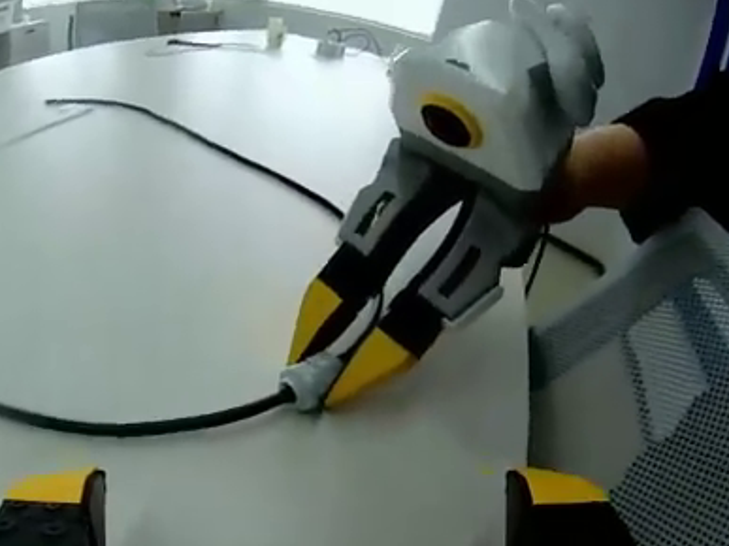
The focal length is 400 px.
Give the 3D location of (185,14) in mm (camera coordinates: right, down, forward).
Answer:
(-1092, -1746, 2031)

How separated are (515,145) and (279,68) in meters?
0.90

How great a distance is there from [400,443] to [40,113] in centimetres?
60.1

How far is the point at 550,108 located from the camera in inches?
5.04

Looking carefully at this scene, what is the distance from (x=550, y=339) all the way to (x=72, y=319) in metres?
0.32

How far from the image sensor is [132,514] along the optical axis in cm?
11.7

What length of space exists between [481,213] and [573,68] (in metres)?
0.08

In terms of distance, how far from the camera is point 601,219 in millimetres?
2145

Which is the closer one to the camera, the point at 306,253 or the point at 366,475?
the point at 366,475

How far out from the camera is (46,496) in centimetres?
6.3

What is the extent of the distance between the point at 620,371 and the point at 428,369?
13.2 cm

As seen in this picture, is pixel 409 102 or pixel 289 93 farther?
pixel 289 93

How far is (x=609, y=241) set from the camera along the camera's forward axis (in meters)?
2.19

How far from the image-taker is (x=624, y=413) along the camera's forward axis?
195mm

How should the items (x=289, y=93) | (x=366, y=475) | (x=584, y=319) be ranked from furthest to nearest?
1. (x=289, y=93)
2. (x=584, y=319)
3. (x=366, y=475)

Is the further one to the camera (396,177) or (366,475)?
(396,177)

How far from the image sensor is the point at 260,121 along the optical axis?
50.2 centimetres

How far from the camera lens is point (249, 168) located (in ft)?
1.23

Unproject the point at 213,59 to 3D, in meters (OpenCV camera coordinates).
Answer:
(-0.354, -0.545, 0.844)

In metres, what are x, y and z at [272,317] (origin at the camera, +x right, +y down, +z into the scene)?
(-0.054, 0.026, 0.228)

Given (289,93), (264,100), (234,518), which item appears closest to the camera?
(234,518)

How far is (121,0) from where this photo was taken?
67.72 inches

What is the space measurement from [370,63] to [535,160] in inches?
56.59
